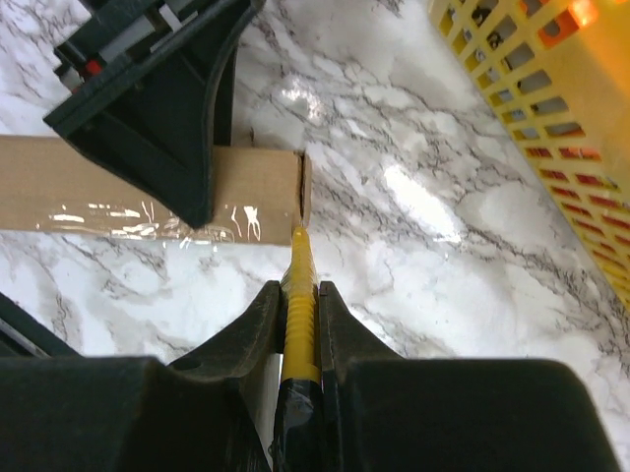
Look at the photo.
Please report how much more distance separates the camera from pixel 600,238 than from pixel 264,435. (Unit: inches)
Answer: roughly 6 inches
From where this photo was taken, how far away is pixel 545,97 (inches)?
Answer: roughly 7 inches
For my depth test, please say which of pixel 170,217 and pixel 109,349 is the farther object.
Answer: pixel 109,349
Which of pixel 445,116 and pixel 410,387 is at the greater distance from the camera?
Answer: pixel 445,116
